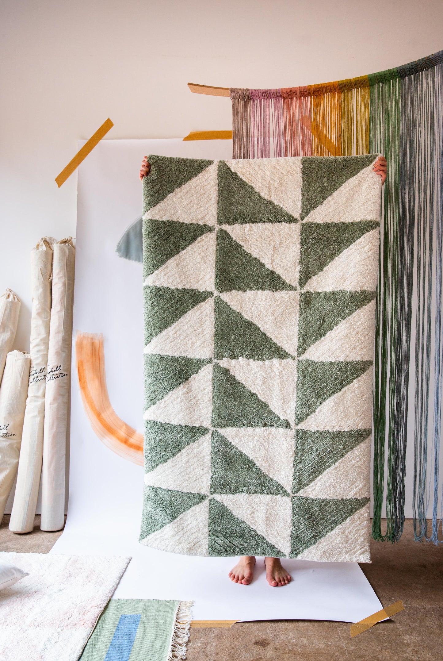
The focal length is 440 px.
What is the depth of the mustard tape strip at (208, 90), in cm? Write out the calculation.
Edge pixels: (188, 87), (229, 93)
Physical size ≈ 15.3 cm
Size in pixels = √((229 - 188)² + (93 - 87)²) = 41 px
Distance = focal length × physical size / size in pixels = 440 × 15.3 / 41 = 164.2 cm
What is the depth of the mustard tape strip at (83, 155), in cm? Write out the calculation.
Edge pixels: (111, 120), (56, 183)
Physical size ≈ 38.0 cm
Size in pixels = √((111 - 56)² + (183 - 120)²) = 84 px
Distance = focal length × physical size / size in pixels = 440 × 38.0 / 84 = 199.0 cm
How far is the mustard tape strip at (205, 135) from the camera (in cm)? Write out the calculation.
Edge pixels: (184, 137), (232, 136)
Physical size ≈ 21.8 cm
Size in pixels = √((232 - 184)² + (137 - 136)²) = 48 px
Distance = focal length × physical size / size in pixels = 440 × 21.8 / 48 = 199.8 cm
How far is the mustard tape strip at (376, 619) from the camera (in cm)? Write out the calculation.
Edge pixels: (350, 632), (403, 604)
Physical size ≈ 18.3 cm
Size in pixels = √((403 - 350)² + (632 - 604)²) = 60 px
Distance = focal length × physical size / size in pixels = 440 × 18.3 / 60 = 134.2 cm
